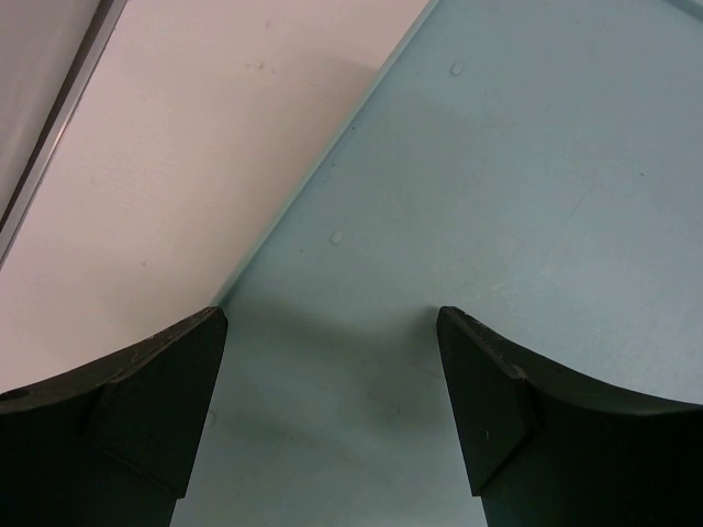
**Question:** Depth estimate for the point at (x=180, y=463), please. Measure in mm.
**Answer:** ~111 mm

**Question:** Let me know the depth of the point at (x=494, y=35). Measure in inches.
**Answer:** ~6.4 in

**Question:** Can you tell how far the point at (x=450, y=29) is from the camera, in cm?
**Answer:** ~16.1 cm

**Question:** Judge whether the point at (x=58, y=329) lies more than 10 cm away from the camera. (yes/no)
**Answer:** Yes

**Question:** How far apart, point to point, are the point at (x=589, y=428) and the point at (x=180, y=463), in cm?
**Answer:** ~9.8 cm

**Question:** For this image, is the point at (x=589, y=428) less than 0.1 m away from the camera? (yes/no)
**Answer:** Yes

